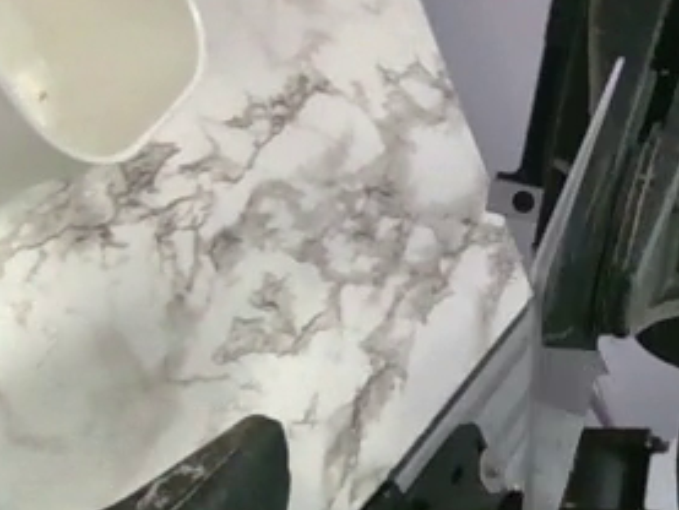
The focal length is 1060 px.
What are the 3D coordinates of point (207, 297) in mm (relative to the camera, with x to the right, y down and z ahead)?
(-58, 20, 509)

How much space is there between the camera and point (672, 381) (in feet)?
2.695

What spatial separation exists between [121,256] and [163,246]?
2.7 cm

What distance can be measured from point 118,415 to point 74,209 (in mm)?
86

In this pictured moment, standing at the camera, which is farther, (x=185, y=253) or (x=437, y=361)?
(x=437, y=361)

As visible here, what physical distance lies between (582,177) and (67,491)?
28.8cm

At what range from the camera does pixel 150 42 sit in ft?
1.413

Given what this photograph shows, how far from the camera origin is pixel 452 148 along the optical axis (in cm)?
74.0

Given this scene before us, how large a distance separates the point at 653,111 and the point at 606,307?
0.049m

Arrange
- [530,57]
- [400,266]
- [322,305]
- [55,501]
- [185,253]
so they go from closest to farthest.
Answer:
[55,501] → [185,253] → [322,305] → [400,266] → [530,57]

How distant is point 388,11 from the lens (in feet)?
2.332

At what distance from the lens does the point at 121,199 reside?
0.481 metres

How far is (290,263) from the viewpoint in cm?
56.4

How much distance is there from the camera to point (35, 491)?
412mm

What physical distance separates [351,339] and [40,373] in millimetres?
202

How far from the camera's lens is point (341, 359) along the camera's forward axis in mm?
582

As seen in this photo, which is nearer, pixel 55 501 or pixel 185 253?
pixel 55 501

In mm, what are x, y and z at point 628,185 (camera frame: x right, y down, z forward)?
(55, -13, 198)

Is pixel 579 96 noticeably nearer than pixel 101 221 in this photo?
Yes

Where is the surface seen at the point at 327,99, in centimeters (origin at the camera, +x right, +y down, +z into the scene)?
(-0.4, -8.9, 62.9)

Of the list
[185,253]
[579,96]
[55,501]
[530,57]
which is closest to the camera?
[579,96]

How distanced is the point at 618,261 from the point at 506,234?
59.0 centimetres

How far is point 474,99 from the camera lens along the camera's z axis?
792mm
